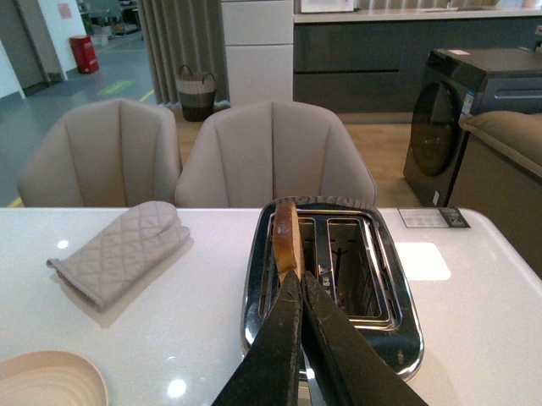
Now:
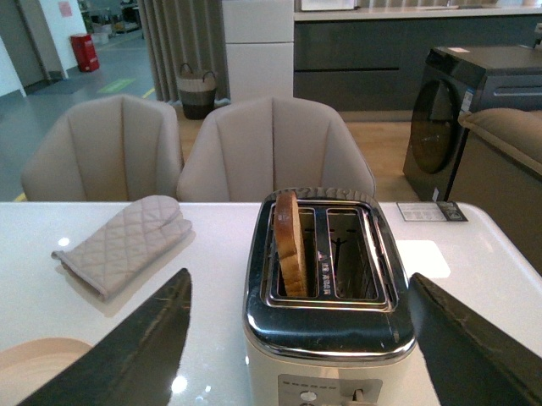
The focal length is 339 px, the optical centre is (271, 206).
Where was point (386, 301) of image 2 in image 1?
[389, 318]
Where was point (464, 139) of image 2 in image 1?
[465, 142]
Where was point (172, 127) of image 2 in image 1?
[170, 131]
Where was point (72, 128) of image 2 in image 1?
[69, 133]
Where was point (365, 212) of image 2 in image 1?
[366, 222]
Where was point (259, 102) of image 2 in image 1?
[258, 106]
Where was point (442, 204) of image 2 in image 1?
[444, 210]
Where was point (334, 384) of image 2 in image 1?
out of view
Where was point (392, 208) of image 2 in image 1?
[393, 214]
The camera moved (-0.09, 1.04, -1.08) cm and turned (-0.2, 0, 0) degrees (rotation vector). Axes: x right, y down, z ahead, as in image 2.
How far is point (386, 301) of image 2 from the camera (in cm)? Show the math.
In image 1: (389, 318)
Lens distortion: small
With the camera's turn undone = (389, 318) rotated by (0.2, 0, 0) degrees = (389, 317)
Shift in y = 317 − 301 = 16 px
Pixels from centre = 317 − 206 = 111 px
Depth = (focal length × move down − pixels from centre × move ahead) / shift = (339 × 1.04 − 111 × (-1.08)) / 16 = (352.56 − (-119.88)) / 16 = 472.44 / 16 = 29.5 cm
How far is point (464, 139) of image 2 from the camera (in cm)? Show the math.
In image 1: (465, 142)
Lens distortion: small
With the camera's turn undone = (465, 142) rotated by (0.2, 0, 0) degrees = (465, 141)
Shift in y = 141 − 139 = 2 px, too small to triangulate
Depth by eye ≈ 165.6 cm
